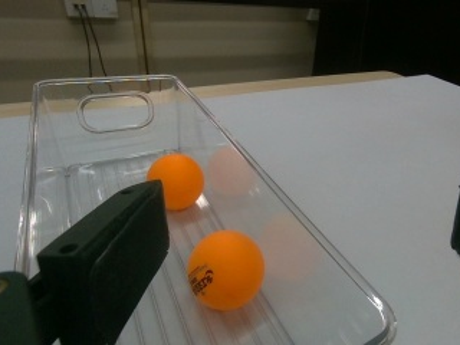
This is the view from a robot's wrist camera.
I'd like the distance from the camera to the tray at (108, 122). 280 mm
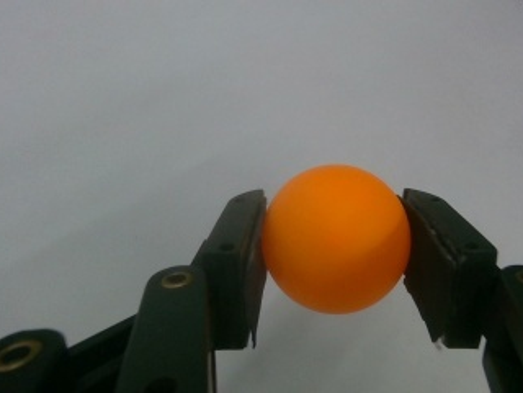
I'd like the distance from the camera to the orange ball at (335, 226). 71 mm
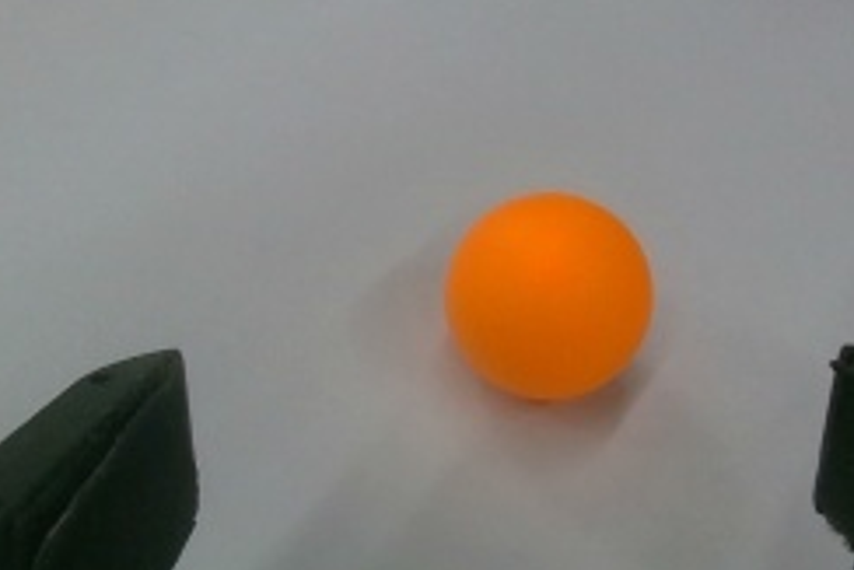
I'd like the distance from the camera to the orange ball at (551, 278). 131 mm
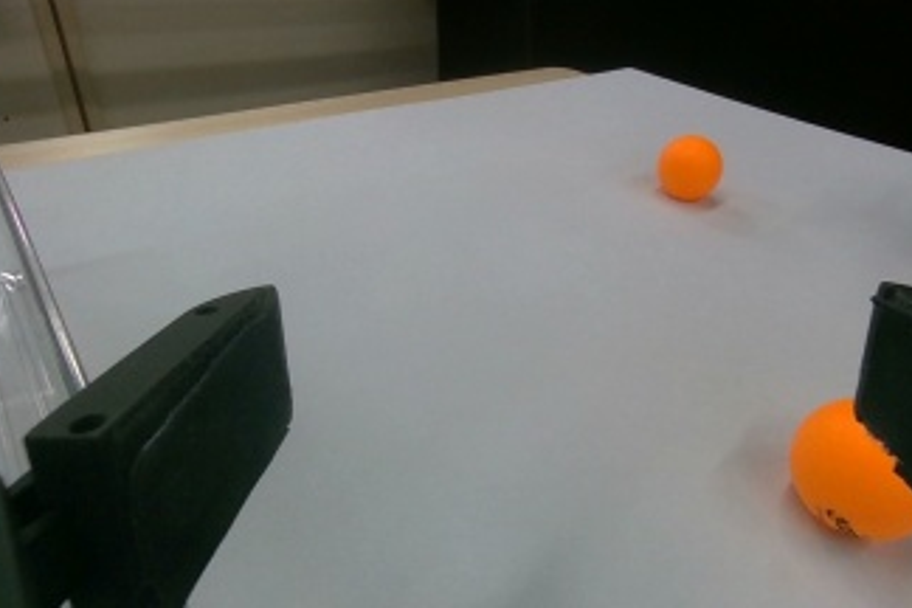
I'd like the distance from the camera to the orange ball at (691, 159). 369 mm
